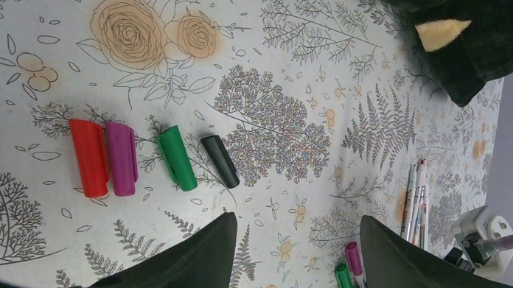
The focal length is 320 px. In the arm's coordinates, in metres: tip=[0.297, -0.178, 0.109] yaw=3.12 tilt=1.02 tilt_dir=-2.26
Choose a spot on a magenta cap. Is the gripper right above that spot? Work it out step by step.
Magenta cap: pixel (119, 132)
Spot straight below the gripper: (197, 192)
Gap right in the image ≈ -0.049 m
Gap up in the image ≈ 0.041 m
Image right, in the arm's axes = (cos(yaw), sin(yaw)) = (cos(3.12), sin(3.12)) = (-1.000, 0.022)
Image up, in the arm's axes = (-sin(yaw), cos(yaw)) = (-0.022, -1.000)
Move = gap right · image right + gap up · image up = -0.049 · (-1.000, 0.022) + 0.041 · (-0.022, -1.000) = (0.048, -0.042) m
New position = tip + move = (0.297, -0.178) + (0.048, -0.042) = (0.345, -0.220) m
Length of the move = √(0.048² + (-0.042)²) = 0.064 m
Lined up (within 0.02 m)? 0.064 ≥ 0.02, so no
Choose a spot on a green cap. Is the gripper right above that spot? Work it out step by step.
Green cap: pixel (343, 276)
Spot straight below the gripper: (197, 192)
Gap right in the image ≈ 0.157 m
Gap up in the image ≈ -0.111 m
Image right, in the arm's axes = (cos(yaw), sin(yaw)) = (cos(3.12), sin(3.12)) = (-1.000, 0.022)
Image up, in the arm's axes = (-sin(yaw), cos(yaw)) = (-0.022, -1.000)
Move = gap right · image right + gap up · image up = 0.157 · (-1.000, 0.022) + (-0.111) · (-0.022, -1.000) = (-0.155, 0.114) m
New position = tip + move = (0.297, -0.178) + (-0.155, 0.114) = (0.142, -0.064) m
Length of the move = √((-0.155)² + 0.114²) = 0.192 m
Lined up (within 0.02 m)? 0.192 ≥ 0.02, so no
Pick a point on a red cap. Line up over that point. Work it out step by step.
Red cap: pixel (87, 132)
Spot straight below the gripper: (197, 192)
Gap right in the image ≈ -0.064 m
Gap up in the image ≈ 0.042 m
Image right, in the arm's axes = (cos(yaw), sin(yaw)) = (cos(3.12), sin(3.12)) = (-1.000, 0.022)
Image up, in the arm's axes = (-sin(yaw), cos(yaw)) = (-0.022, -1.000)
Move = gap right · image right + gap up · image up = -0.064 · (-1.000, 0.022) + 0.042 · (-0.022, -1.000) = (0.063, -0.043) m
New position = tip + move = (0.297, -0.178) + (0.063, -0.043) = (0.360, -0.221) m
Length of the move = √(0.063² + (-0.043)²) = 0.076 m
Already lined up (within 0.02 m)? 0.076 ≥ 0.02, so no
